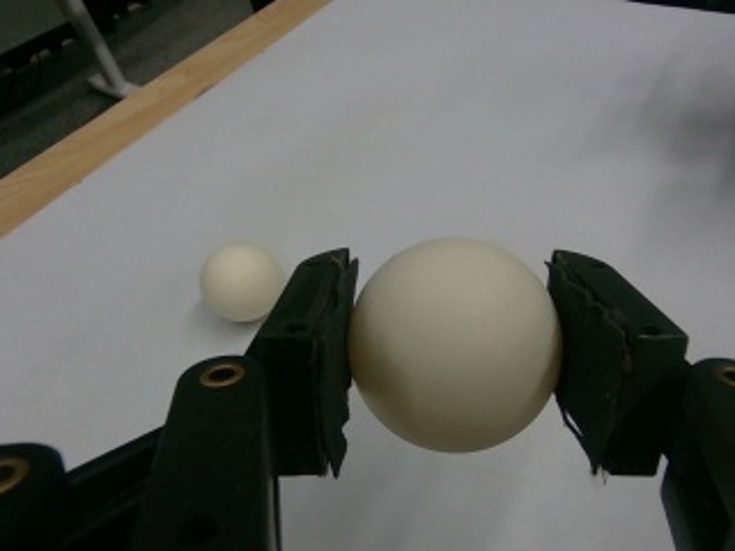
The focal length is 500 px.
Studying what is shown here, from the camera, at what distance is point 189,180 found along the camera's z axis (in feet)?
1.145

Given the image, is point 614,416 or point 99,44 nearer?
point 614,416

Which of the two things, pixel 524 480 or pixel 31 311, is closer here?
pixel 524 480

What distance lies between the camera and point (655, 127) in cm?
32.7

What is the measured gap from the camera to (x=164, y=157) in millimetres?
370

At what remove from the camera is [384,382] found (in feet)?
0.249

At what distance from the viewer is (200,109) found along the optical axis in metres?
0.409

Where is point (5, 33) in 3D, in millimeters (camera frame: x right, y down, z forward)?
(-1028, -692, 1497)

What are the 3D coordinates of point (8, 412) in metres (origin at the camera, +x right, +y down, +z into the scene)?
(-0.169, 0.064, 0.246)

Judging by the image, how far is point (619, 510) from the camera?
0.183m

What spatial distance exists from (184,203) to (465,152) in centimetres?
18.8

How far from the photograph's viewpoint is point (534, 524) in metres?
0.184

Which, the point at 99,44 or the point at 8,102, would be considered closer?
the point at 99,44

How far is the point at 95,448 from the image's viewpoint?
228 mm

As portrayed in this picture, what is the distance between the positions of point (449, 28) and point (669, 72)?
0.627 feet

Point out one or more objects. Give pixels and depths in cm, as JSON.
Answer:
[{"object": "cream ball", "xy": [453, 343], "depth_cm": 7.0}]

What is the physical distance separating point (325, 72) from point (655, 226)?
0.949ft

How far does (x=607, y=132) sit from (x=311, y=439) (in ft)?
1.102
